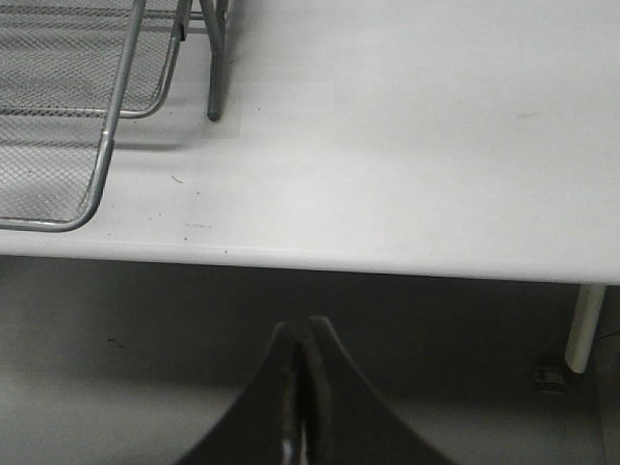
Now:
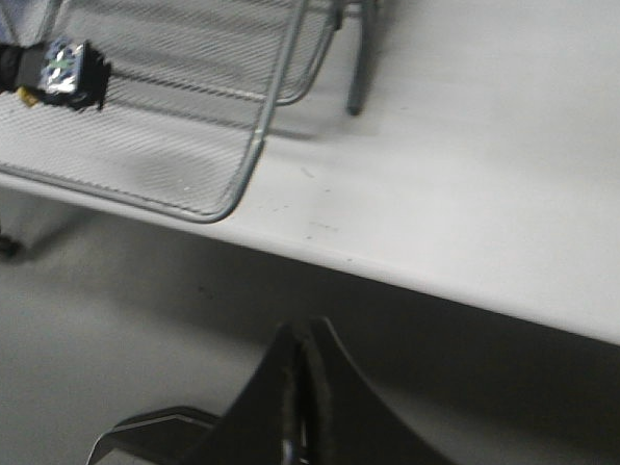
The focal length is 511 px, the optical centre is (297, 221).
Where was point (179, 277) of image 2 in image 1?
[86, 333]
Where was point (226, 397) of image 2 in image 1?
[154, 450]
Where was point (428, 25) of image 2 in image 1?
[270, 33]
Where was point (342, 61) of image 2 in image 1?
[197, 74]
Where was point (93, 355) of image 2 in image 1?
[0, 435]
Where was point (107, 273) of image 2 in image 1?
[5, 344]
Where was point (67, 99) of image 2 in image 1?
out of view
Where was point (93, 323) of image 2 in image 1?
out of view
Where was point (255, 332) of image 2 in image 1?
[175, 373]
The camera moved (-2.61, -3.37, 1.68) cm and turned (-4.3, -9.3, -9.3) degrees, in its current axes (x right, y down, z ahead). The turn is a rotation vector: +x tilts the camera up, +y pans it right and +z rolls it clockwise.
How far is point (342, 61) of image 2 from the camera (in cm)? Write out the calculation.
In image 1: (197, 74)
Lens distortion: small
Without the rotation = (197, 74) rotated by (4.3, 9.3, 9.3) degrees = (308, 26)
Parallax in y = 26 − 61 = -35 px
Pixels from centre = 26 − 221 = -195 px
Depth = (focal length × move down − pixels from centre × move ahead) / parallax = (511 × (-3.37) − (-195) × 1.68) / (-35) = (-1722.07 − (-327.6)) / (-35) = -1394.47 / (-35) = 39.8 cm
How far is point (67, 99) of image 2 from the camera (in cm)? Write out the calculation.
In image 1: out of view, so can't triangulate
Depth by eye ≈ 29.0 cm
